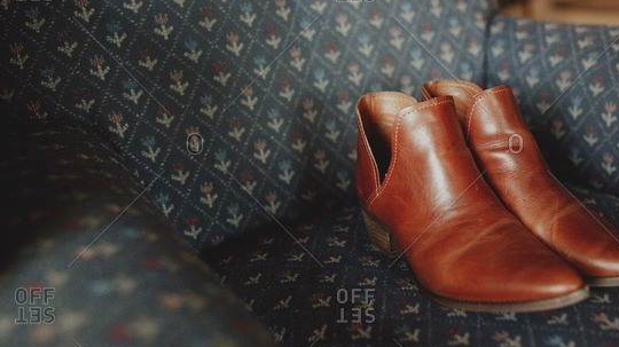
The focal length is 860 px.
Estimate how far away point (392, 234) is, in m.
0.80
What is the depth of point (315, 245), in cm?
83.8
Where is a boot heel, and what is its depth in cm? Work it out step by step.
Pixel: (381, 236)
Endpoints: (362, 211), (397, 254)
Apparent span = sqrt((397 - 362)**2 + (254 - 211)**2) = 55 px
True span ~ 5.3 cm
Distance = focal length * true span / apparent span = 860 * 5.3 / 55 = 82.9 cm
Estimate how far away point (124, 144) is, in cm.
82.6
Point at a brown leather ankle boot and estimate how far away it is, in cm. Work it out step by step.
Pixel: (449, 213)
Endpoints: (358, 103), (534, 309)
Apparent span = sqrt((534 - 358)**2 + (309 - 103)**2) = 271 px
True span ~ 24.6 cm
Distance = focal length * true span / apparent span = 860 * 24.6 / 271 = 78.1 cm
